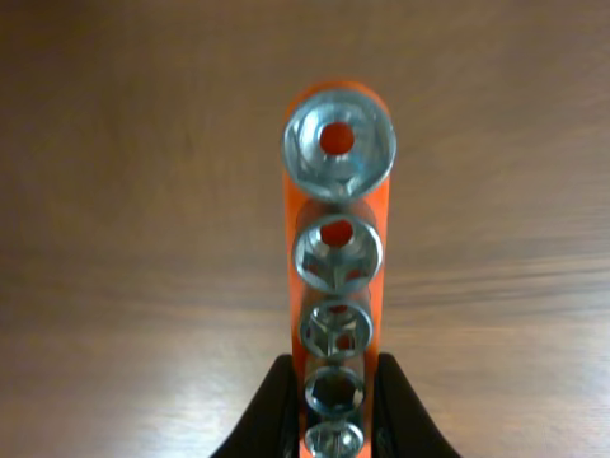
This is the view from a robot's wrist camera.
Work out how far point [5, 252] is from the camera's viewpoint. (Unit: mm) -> 261
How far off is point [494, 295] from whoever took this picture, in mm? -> 212
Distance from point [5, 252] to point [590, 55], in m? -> 0.336
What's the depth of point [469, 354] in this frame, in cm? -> 22.2
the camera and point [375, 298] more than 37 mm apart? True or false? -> True
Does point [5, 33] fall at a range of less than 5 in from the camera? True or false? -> False
